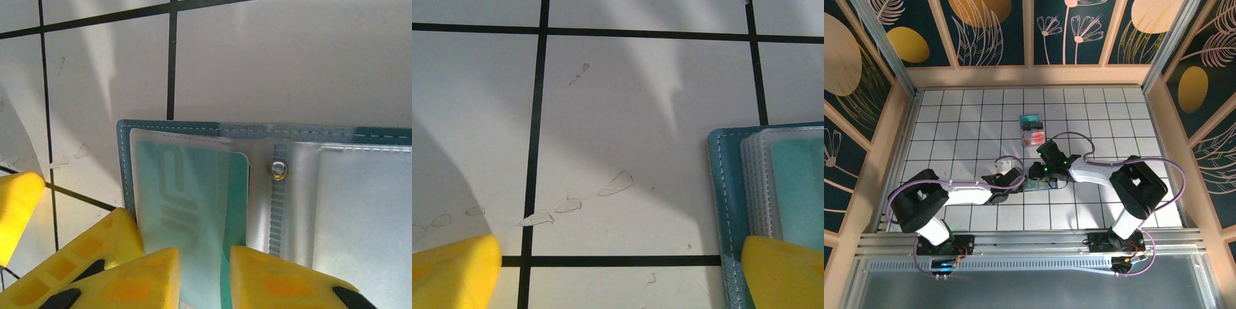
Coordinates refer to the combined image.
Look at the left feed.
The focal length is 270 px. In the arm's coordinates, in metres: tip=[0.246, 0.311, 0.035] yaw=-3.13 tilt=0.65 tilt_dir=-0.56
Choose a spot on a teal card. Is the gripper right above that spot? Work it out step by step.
Teal card: at (191, 193)
Going straight down, the gripper lands at: (219, 249)
Error right in the picture ≈ -0.011 m
Error up in the picture ≈ 0.021 m
Picture right, in the arm's axes = (cos(yaw), sin(yaw)) = (cos(-3.13), sin(-3.13)) = (-1.000, -0.012)
Picture up, in the arm's axes = (-sin(yaw), cos(yaw)) = (0.012, -1.000)
Move = error right · picture right + error up · picture up = -0.011 · (-1.000, -0.012) + 0.021 · (0.012, -1.000) = (0.011, -0.021) m
Target = tip + move = (0.246, 0.311) + (0.011, -0.021) = (0.257, 0.290) m
Length of the move = √(0.011² + (-0.021)²) = 0.024 m
Lined up (within 0.02 m)? 0.024 ≥ 0.02, so no
